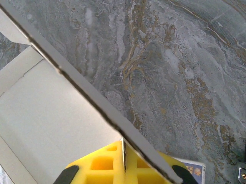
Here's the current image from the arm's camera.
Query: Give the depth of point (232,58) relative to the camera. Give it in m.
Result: 0.208
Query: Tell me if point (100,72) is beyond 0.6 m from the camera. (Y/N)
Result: N
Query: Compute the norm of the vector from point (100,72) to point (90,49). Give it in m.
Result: 0.044
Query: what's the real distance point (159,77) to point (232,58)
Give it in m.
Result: 0.105
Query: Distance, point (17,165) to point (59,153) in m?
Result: 0.065
